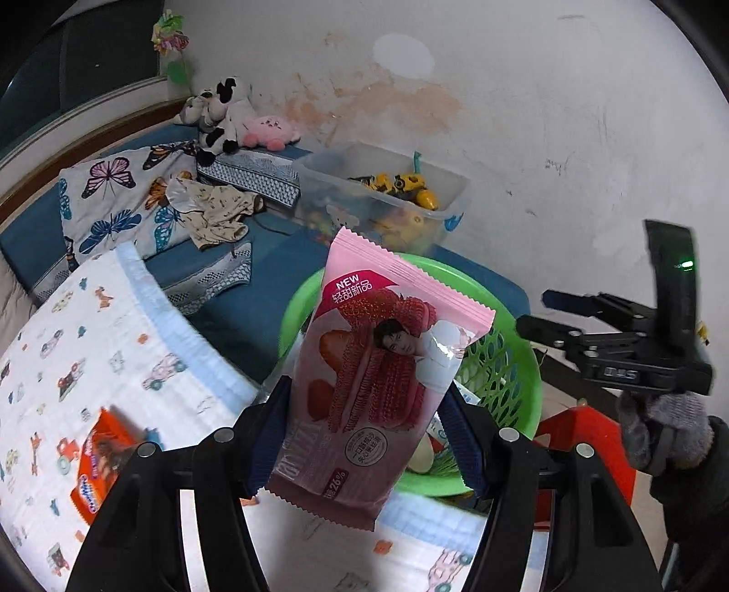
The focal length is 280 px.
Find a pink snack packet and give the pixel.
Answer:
(378, 378)

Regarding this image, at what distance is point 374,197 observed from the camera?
1.904 ft

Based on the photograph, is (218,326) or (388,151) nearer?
(218,326)

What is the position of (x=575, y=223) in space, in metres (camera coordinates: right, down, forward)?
(0.617, -0.251, 0.616)

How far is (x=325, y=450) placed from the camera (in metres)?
0.10

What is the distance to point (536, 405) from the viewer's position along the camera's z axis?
8.92 inches

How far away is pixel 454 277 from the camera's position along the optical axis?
340mm

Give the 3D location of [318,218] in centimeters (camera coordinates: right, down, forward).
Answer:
(-12.5, -25.6, 75.0)

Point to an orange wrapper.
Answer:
(98, 465)

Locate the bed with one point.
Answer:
(119, 346)

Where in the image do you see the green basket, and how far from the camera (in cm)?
[515,364], 28.2 cm

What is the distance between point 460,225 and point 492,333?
2.008ft

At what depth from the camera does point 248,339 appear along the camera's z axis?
0.58 meters

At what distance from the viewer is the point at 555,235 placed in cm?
67.4

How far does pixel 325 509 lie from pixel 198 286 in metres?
0.71

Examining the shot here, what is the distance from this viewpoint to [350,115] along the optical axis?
2.525 ft

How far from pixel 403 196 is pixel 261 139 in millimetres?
603

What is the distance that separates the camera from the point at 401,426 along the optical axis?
3.98 inches

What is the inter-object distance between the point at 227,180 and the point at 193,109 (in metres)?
0.40

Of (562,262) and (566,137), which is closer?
(566,137)

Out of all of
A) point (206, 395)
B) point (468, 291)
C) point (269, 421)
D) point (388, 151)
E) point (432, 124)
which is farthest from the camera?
point (388, 151)
